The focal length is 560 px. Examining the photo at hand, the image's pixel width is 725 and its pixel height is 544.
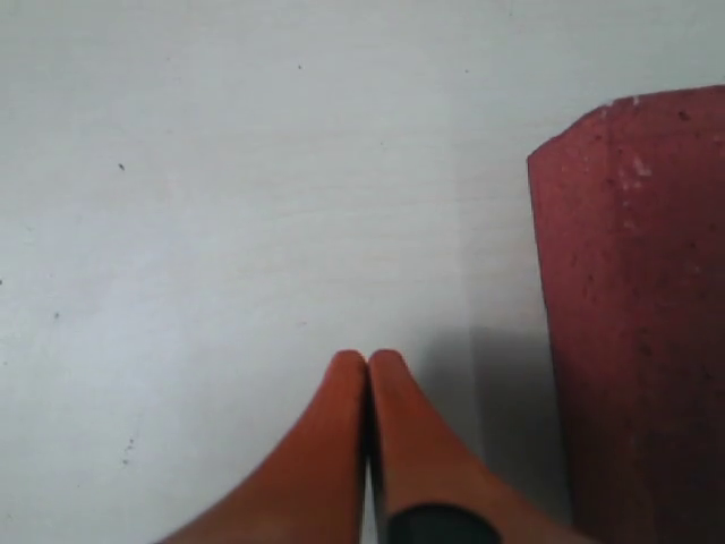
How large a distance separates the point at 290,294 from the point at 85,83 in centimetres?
8.2

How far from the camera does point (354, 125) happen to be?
6.20 inches

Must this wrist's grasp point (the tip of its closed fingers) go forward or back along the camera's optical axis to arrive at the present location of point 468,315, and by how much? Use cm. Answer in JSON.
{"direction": "forward", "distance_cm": 3.3}

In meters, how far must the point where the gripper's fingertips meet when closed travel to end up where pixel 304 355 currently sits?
0.036

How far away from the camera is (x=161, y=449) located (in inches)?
5.83

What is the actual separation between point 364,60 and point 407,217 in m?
0.046

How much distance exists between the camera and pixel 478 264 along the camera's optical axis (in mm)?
154

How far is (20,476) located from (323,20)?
0.485ft

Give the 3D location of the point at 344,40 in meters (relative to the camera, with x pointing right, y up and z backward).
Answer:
(-0.005, 0.059, -0.160)

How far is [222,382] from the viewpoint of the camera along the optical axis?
0.150m

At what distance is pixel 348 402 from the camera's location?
92 mm

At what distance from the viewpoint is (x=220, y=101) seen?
15.8 cm

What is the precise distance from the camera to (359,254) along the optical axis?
0.504ft

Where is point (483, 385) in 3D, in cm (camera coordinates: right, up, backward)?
(3.3, -3.7, -15.0)

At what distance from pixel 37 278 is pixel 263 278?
0.199 feet

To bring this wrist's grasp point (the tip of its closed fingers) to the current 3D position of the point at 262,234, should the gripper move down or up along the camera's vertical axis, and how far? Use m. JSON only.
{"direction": "up", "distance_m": 0.035}

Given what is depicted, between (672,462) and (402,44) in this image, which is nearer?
(672,462)

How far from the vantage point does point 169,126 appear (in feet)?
0.514

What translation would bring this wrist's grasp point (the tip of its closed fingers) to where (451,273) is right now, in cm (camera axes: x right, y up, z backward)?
(2.3, 2.4, -3.4)

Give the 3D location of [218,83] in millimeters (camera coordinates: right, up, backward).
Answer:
(-40, 46, -158)

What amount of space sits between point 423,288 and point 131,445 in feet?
0.288

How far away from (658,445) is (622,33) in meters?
0.118

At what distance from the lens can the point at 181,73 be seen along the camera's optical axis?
15.8 cm

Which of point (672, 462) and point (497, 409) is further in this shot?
point (497, 409)

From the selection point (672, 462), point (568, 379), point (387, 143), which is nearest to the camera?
point (672, 462)

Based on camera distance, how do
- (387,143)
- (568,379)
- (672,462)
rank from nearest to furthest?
(672,462) → (568,379) → (387,143)
